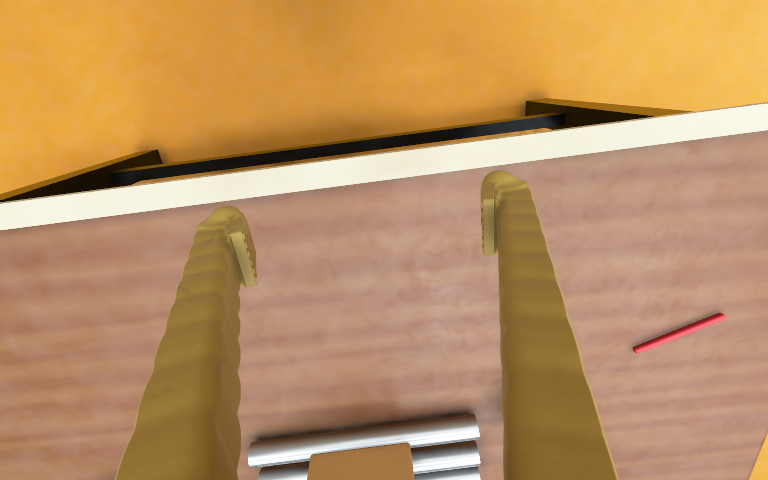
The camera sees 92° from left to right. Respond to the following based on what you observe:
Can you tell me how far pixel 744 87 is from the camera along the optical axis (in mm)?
1242

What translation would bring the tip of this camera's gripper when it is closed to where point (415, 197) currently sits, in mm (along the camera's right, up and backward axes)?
(49, 37, -211)

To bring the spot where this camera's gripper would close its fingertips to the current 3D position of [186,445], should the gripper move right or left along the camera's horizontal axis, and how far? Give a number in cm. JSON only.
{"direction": "left", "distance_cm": 2.9}

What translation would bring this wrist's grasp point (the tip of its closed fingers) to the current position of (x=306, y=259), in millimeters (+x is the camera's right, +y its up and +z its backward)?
(-87, -38, -237)

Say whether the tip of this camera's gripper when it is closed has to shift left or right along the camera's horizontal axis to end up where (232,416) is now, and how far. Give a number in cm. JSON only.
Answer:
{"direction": "left", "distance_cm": 3.0}

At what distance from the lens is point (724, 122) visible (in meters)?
0.421

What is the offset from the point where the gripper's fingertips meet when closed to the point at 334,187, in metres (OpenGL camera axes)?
(-0.047, 0.048, -0.202)

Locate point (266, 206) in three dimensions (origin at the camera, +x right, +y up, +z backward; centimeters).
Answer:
(-13.9, 4.0, -44.0)

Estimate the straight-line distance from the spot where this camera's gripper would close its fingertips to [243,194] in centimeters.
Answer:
25.0

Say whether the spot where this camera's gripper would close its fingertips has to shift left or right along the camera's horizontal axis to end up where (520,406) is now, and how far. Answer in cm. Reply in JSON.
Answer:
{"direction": "right", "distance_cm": 3.9}

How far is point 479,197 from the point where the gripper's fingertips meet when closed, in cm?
25.2

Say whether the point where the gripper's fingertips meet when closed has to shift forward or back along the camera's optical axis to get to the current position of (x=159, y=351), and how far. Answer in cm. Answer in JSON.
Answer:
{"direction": "back", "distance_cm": 12.6}

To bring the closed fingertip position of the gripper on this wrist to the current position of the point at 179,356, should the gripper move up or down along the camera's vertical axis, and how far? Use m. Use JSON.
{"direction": "down", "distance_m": 0.046}

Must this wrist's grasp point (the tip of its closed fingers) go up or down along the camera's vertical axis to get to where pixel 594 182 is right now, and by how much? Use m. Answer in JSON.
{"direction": "up", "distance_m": 0.056}

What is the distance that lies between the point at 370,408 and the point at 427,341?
5.89 inches

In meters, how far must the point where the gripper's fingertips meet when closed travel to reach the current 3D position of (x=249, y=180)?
0.243

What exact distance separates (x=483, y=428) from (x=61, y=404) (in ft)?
2.098

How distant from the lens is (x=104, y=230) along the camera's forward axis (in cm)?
44.3

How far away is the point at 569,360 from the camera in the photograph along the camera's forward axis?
86mm

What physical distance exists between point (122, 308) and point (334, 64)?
946 mm
